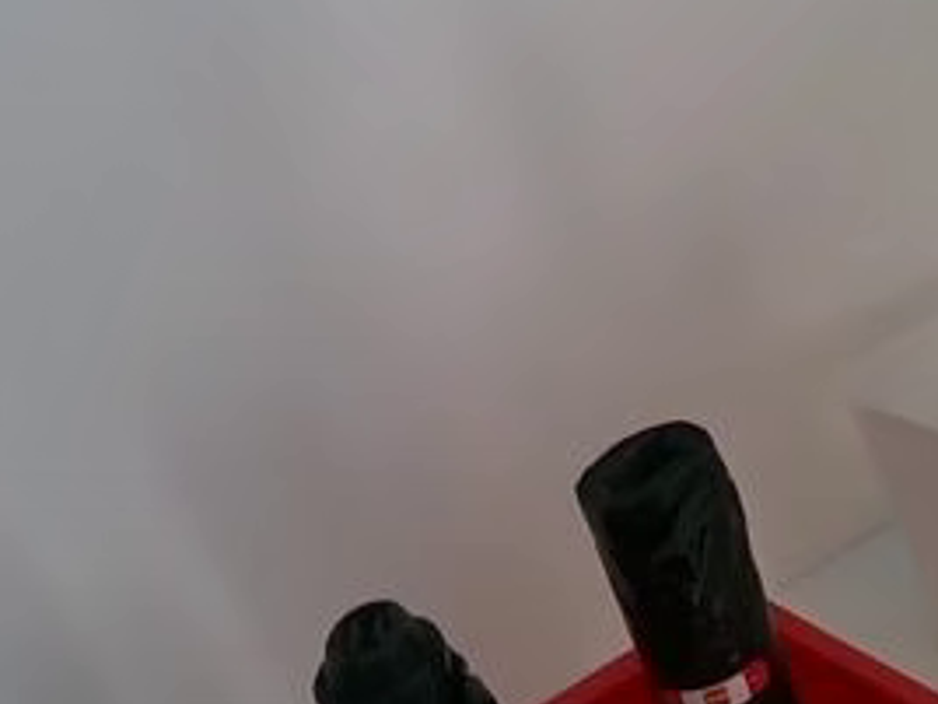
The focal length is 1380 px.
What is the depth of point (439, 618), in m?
0.550
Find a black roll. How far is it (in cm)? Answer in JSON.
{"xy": [659, 495], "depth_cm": 39.3}
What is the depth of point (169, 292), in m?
0.478
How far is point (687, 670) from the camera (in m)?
0.410
